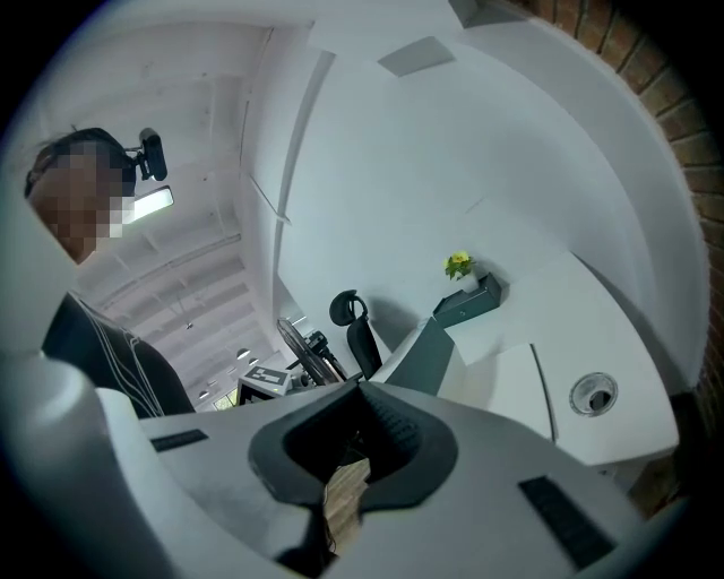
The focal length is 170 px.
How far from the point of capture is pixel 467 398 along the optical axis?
1.048ft

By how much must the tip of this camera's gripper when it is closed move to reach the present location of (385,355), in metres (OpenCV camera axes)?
(0.173, 0.443, 1.114)

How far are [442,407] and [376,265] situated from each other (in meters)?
0.86

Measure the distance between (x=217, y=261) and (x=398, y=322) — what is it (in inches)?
141.85

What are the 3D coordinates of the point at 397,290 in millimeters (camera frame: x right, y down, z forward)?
(181, 4, 878)

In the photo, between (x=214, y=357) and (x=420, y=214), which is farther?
(x=214, y=357)

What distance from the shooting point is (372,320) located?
1132 millimetres

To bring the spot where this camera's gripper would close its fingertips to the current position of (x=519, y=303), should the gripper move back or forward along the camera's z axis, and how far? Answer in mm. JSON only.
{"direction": "forward", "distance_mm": 303}

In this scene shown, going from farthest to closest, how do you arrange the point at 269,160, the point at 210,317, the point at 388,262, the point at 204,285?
the point at 210,317
the point at 204,285
the point at 269,160
the point at 388,262

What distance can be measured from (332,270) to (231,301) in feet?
12.37

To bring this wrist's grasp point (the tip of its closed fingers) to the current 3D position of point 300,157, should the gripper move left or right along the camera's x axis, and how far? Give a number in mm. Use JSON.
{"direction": "left", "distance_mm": 392}

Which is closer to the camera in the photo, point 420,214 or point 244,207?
point 420,214

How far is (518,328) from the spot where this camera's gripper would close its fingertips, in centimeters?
50.1

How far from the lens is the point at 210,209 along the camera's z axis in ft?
6.24

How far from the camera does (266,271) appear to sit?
2170mm

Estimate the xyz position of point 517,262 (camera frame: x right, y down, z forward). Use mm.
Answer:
(525, -90, 461)

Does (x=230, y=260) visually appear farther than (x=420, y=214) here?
Yes

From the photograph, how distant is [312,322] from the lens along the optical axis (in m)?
1.90

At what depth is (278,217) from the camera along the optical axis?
4.317 ft

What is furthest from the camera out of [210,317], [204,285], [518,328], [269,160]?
[210,317]

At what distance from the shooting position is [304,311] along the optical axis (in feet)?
6.28

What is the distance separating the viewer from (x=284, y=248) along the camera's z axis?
62.20 inches

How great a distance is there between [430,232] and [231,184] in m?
2.61

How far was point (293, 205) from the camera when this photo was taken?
116.1 centimetres

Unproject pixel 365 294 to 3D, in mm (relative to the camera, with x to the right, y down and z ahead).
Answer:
(19, 33, 1059)

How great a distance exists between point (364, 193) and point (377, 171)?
124 millimetres

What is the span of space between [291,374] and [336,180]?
0.92 meters
